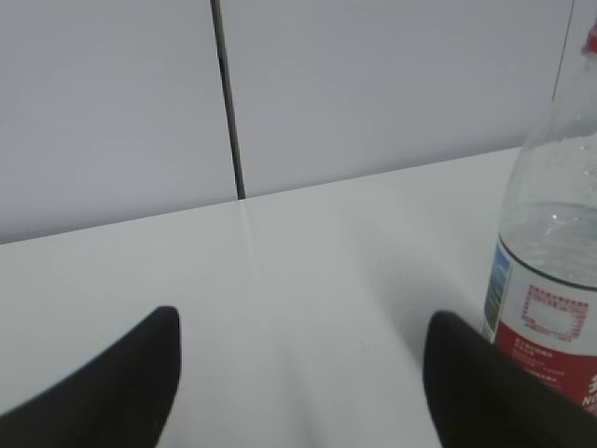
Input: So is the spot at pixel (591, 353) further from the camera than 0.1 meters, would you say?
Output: yes
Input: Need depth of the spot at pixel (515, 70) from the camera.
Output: 0.543 meters
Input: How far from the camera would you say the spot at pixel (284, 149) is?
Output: 0.496 meters
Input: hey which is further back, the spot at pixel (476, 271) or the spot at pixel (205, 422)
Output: the spot at pixel (476, 271)
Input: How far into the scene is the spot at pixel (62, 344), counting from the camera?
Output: 0.317 meters
